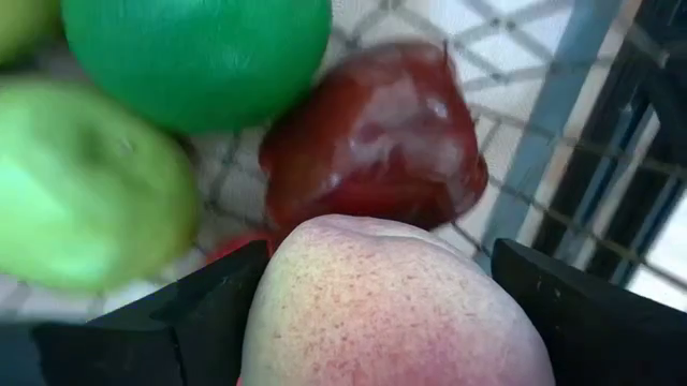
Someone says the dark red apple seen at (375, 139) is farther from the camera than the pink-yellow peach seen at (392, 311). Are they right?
yes
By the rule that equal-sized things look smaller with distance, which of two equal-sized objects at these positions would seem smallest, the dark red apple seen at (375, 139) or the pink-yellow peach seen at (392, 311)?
the dark red apple
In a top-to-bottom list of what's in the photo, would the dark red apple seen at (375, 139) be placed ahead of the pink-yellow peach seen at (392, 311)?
yes
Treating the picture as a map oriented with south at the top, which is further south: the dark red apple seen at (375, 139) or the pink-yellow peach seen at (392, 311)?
the dark red apple
